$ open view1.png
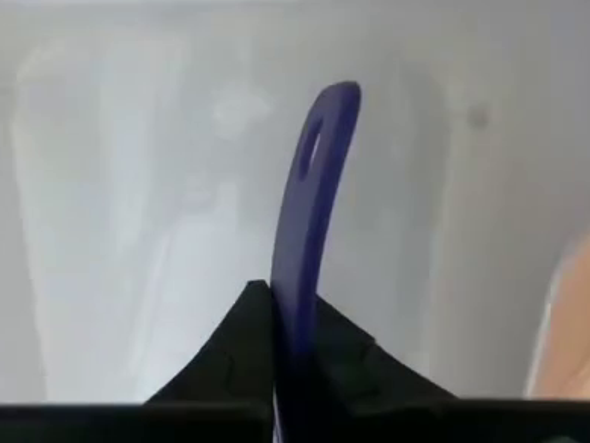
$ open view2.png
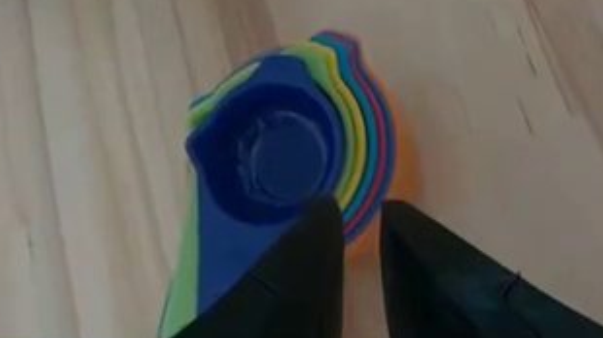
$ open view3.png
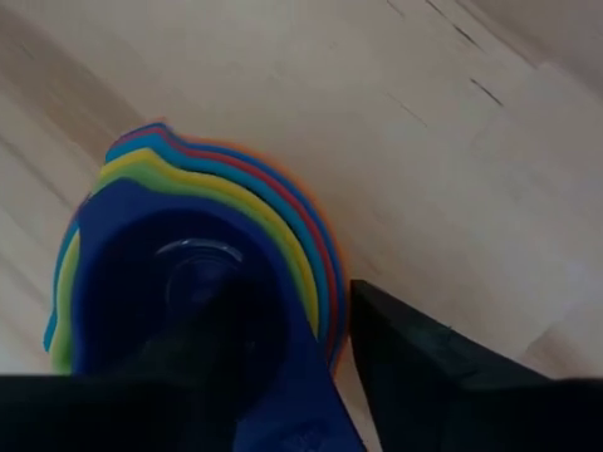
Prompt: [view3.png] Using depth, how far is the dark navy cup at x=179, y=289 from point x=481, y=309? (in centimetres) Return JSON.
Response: {"result_cm": 10.7}

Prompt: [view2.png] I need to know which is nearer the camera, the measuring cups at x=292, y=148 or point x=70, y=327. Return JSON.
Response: {"result": "measuring cups at x=292, y=148"}

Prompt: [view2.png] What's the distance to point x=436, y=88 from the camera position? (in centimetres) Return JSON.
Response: {"result_cm": 26.6}

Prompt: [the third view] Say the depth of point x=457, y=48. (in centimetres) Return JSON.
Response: {"result_cm": 14.2}

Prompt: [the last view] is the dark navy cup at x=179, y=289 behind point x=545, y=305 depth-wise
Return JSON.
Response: {"result": false}

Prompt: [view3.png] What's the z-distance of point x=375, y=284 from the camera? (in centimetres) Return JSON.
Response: {"result_cm": 14.8}

